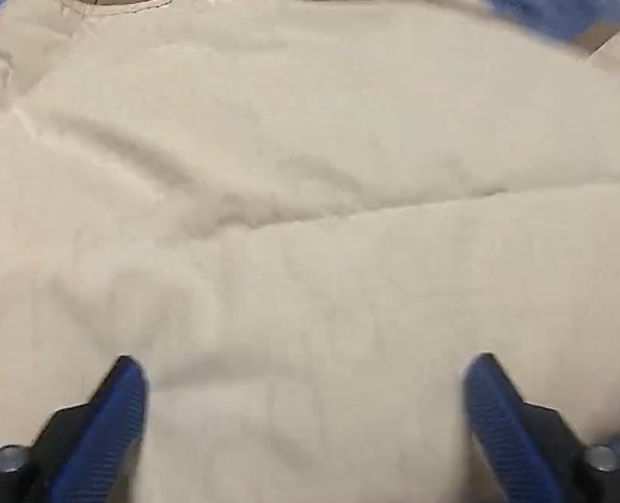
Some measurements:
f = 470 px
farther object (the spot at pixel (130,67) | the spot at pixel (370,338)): the spot at pixel (130,67)
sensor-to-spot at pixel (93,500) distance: 7.9 cm
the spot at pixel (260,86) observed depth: 18.0 cm
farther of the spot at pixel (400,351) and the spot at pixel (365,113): the spot at pixel (365,113)
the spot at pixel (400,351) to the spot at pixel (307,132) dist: 8.5 cm
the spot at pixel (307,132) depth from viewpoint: 16.7 cm
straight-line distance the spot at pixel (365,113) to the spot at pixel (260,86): 4.3 cm
